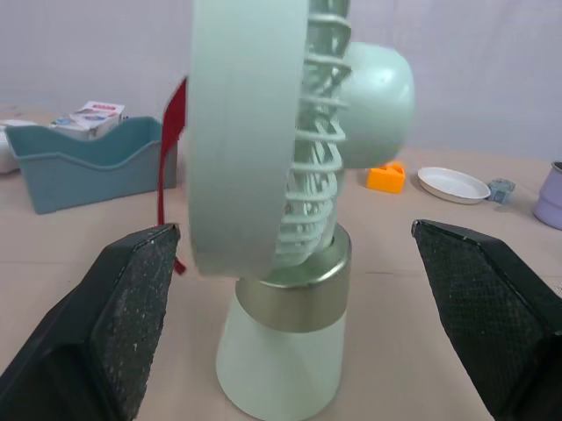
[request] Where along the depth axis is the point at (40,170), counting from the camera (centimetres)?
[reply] 31.0 centimetres
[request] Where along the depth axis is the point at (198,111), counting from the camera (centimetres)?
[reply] 7.3 centimetres
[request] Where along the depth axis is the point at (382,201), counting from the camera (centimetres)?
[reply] 45.5 centimetres
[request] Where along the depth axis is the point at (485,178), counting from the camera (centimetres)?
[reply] 57.8 centimetres
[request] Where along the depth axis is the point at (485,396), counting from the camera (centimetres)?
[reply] 7.0 centimetres
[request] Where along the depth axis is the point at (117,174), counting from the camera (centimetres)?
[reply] 35.7 centimetres
